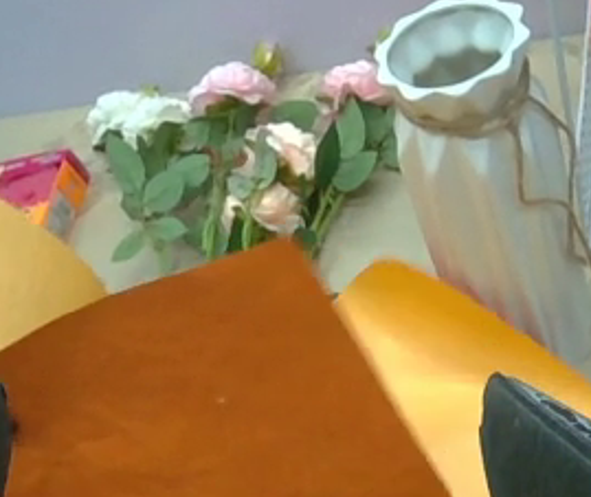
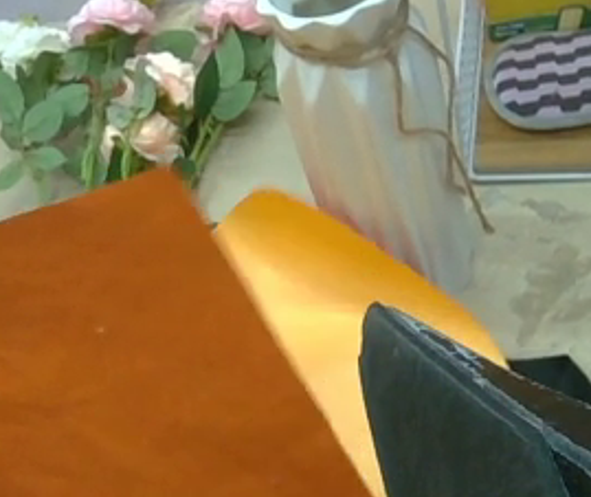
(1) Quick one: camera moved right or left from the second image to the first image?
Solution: left
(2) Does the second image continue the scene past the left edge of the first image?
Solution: no
